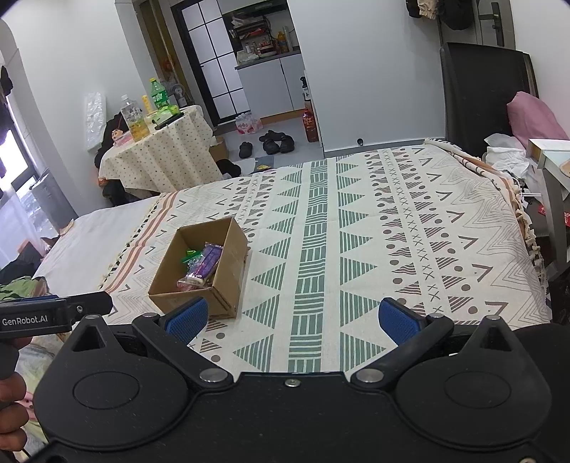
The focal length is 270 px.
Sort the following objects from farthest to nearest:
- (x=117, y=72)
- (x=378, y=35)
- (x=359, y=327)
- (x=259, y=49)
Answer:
(x=259, y=49)
(x=117, y=72)
(x=378, y=35)
(x=359, y=327)

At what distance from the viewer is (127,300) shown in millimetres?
582

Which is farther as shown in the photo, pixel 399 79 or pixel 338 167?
pixel 399 79

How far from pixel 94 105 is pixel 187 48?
6.256 ft

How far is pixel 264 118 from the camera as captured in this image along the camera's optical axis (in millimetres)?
2846

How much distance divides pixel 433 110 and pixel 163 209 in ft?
5.681

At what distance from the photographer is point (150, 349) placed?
68mm

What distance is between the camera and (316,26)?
1237mm

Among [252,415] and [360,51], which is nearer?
[252,415]

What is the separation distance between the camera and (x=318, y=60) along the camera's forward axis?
140.2cm

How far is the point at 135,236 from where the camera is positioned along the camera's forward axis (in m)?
0.834

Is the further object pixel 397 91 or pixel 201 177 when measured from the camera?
pixel 397 91

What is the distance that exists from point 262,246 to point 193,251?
165 millimetres

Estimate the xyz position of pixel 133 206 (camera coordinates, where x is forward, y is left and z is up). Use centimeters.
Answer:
(103.6, 71.6, 12.3)

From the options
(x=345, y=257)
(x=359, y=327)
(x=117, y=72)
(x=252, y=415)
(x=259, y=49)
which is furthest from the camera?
(x=259, y=49)

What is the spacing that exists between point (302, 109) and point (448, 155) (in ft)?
7.835

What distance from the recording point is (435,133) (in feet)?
5.266

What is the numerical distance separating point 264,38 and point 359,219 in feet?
9.873

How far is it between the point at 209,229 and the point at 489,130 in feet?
2.890

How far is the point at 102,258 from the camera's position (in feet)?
2.574

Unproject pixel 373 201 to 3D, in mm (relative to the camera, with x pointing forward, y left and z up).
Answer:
(634, -200, 79)

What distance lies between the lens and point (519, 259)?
0.358m

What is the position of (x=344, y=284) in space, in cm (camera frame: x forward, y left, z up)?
(46.9, -9.4, -9.2)
